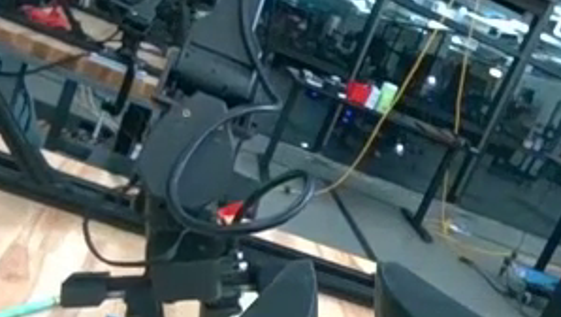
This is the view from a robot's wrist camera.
The distance from the camera to pixel x=435, y=134 is 460 centimetres.
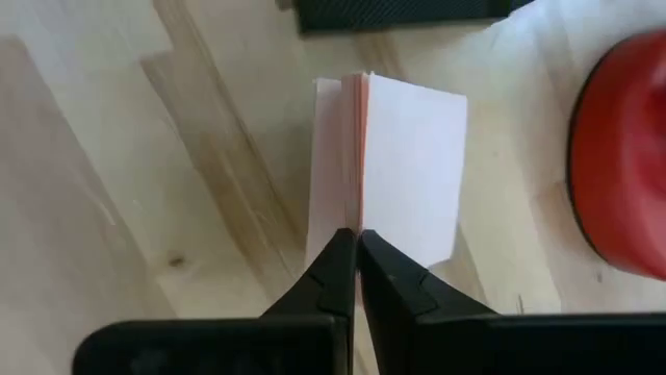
The distance from the camera to pixel x=565, y=240 is 19 centimetres.
